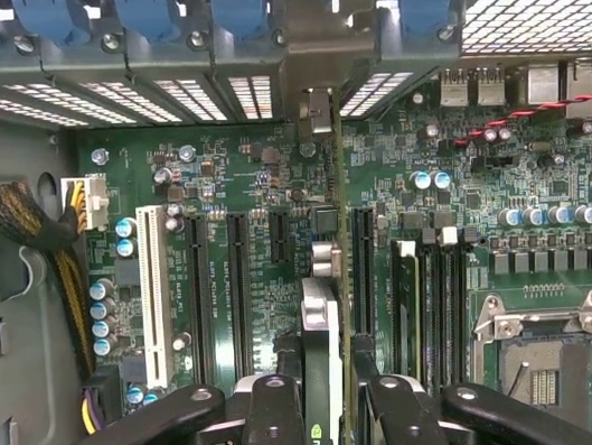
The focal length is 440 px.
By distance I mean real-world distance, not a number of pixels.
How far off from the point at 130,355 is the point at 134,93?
14.0 cm

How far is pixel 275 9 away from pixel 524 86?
14.1cm

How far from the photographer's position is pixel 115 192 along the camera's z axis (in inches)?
8.44

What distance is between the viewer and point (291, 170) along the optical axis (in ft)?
0.711

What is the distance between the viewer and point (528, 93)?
191mm

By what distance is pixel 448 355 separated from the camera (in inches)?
8.90

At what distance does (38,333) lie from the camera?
18.7cm

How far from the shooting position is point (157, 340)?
0.210 metres

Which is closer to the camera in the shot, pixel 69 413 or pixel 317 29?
pixel 317 29

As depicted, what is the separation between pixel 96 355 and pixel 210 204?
9.3 centimetres

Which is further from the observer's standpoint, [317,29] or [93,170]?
[93,170]

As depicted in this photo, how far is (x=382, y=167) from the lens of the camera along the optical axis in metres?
0.218

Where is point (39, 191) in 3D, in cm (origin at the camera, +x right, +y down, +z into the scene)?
(-11.1, -1.4, 19.2)

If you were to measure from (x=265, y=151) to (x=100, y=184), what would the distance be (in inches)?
3.10

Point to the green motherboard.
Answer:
(485, 194)

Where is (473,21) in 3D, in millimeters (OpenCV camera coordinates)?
(58, -66, 141)

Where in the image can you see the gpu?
[321, 413]

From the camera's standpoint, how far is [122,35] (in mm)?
103

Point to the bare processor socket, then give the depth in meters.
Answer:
[541, 357], 0.228 meters
